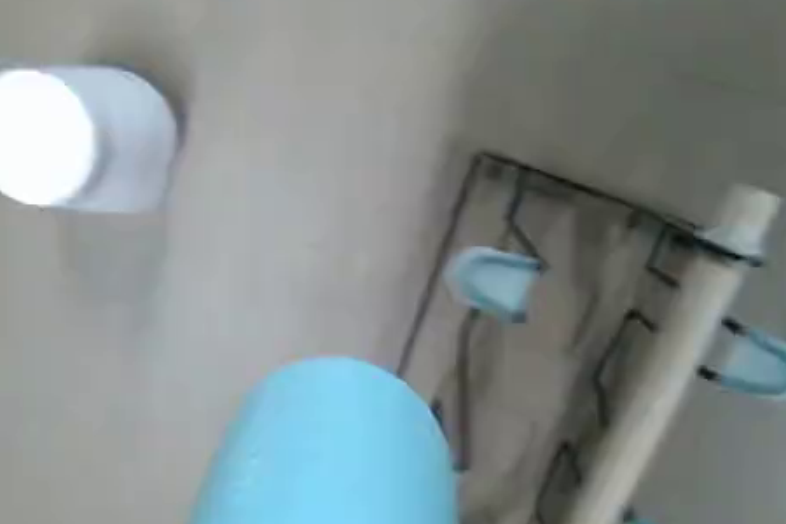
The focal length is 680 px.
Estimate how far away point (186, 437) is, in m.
0.412
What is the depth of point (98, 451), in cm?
41.9
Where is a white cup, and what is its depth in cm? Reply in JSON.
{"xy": [62, 137], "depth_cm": 28.8}
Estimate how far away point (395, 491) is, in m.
0.133
